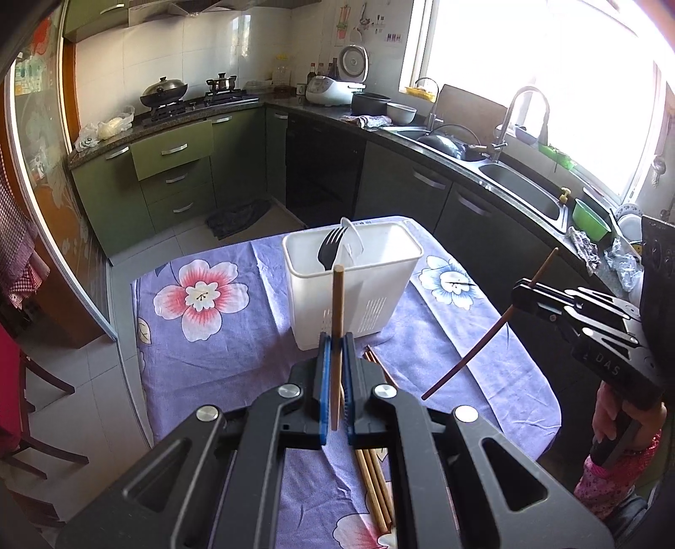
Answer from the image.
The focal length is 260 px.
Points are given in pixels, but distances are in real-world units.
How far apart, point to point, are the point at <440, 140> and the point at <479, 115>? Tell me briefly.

Approximately 33.4 centimeters.

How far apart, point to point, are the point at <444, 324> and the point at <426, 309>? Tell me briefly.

Approximately 4.1 centimeters.

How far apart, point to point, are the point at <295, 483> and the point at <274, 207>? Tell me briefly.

Approximately 184.5 centimeters.

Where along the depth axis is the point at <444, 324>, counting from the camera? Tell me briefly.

That's 40.2 centimeters.

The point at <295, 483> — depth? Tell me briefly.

Looks like 22.3 centimeters.

